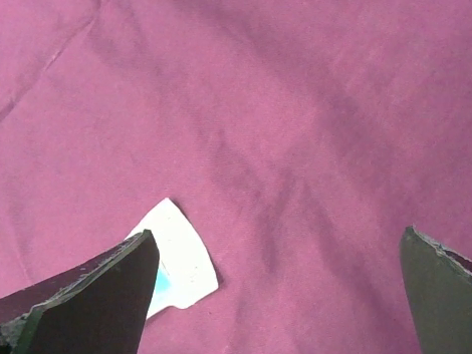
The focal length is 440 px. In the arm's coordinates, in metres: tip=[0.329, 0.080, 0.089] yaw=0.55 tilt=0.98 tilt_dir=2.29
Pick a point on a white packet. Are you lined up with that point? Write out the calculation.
White packet: pixel (188, 281)
Going straight down, the gripper lands at: (316, 235)
Offset right in the image ~ -0.072 m
Offset up in the image ~ -0.026 m
Image right, in the arm's axes = (cos(yaw), sin(yaw)) = (cos(0.55), sin(0.55)) = (0.853, 0.523)
Image up, in the arm's axes = (-sin(yaw), cos(yaw)) = (-0.523, 0.853)
Move = offset right * image right + offset up * image up = -0.072 * (0.853, 0.523) + (-0.026) * (-0.523, 0.853) = (-0.048, -0.060) m
Goal = tip + move = (0.329, 0.080) + (-0.048, -0.060) = (0.281, 0.020) m
Distance to move = sqrt((-0.048)**2 + (-0.060)**2) = 0.077 m
Lined up (within 0.02 m)? 0.077 >= 0.02, so no
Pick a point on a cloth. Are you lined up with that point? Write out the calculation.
Cloth: pixel (347, 95)
Going straight down, the gripper lands at: (316, 235)
Offset right in the image ~ 0.016 m
Offset up in the image ~ 0.072 m
Image right, in the arm's axes = (cos(yaw), sin(yaw)) = (cos(0.55), sin(0.55)) = (0.853, 0.523)
Image up, in the arm's axes = (-sin(yaw), cos(yaw)) = (-0.523, 0.853)
Move = offset right * image right + offset up * image up = 0.016 * (0.853, 0.523) + 0.072 * (-0.523, 0.853) = (-0.024, 0.070) m
Goal = tip + move = (0.329, 0.080) + (-0.024, 0.070) = (0.305, 0.150) m
Distance to move = sqrt((-0.024)**2 + 0.070**2) = 0.074 m
Lined up (within 0.02 m)? 0.074 >= 0.02, so no
